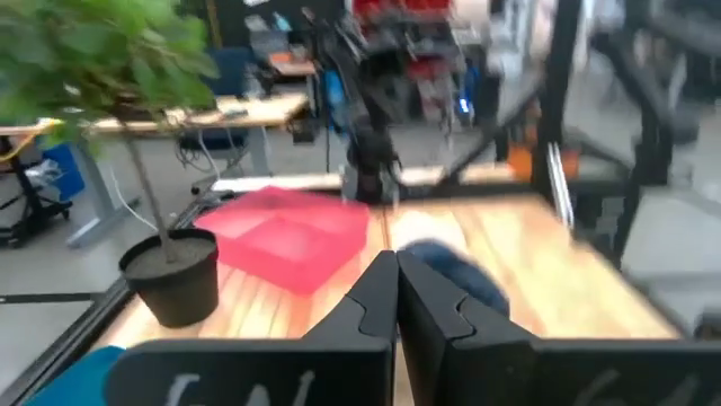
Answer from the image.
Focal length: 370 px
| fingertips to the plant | left by 0.245 m, up by 0.073 m and forward by 0.245 m |
